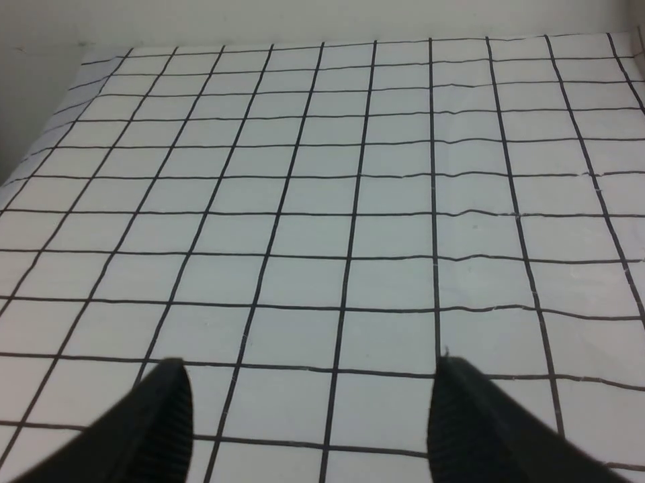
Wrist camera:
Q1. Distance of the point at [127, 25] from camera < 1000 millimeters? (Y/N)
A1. Y

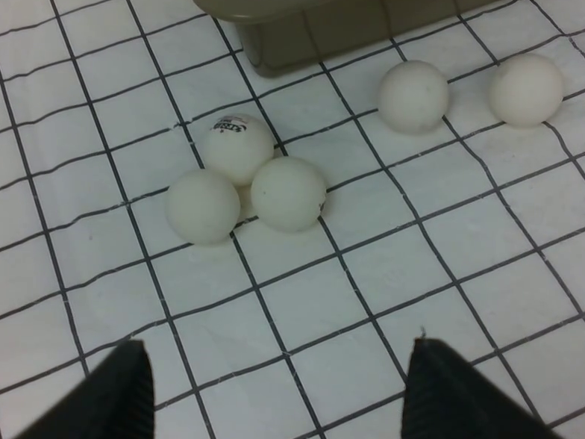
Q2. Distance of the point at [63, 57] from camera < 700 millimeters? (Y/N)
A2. Y

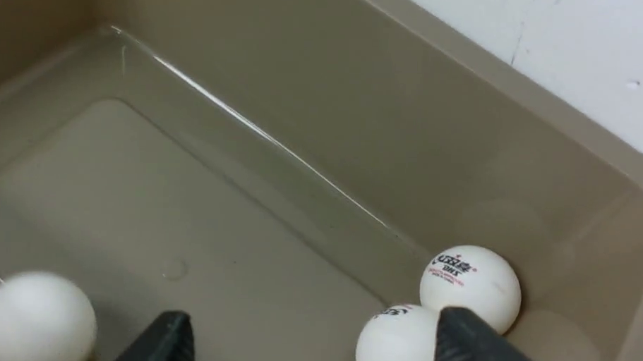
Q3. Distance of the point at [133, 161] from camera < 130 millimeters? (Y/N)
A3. N

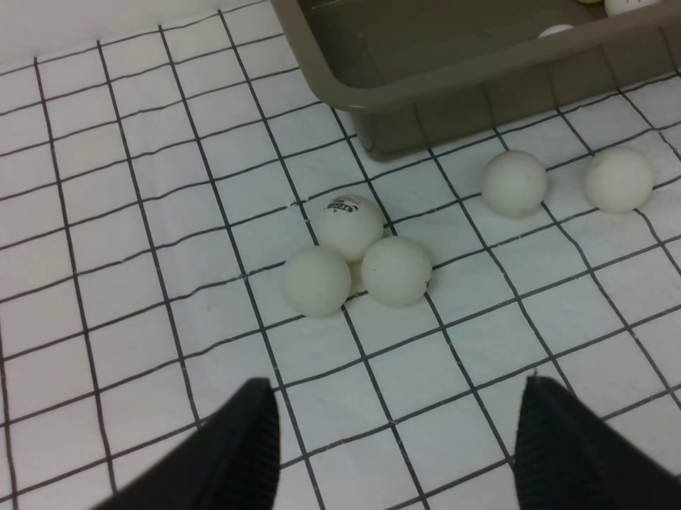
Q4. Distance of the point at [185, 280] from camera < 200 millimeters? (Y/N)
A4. N

